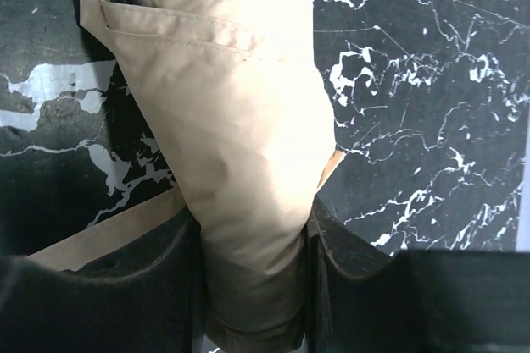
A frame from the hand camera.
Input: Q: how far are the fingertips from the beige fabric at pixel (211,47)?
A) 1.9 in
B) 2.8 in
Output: B)
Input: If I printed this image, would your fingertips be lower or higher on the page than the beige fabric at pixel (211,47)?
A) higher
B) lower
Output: B)
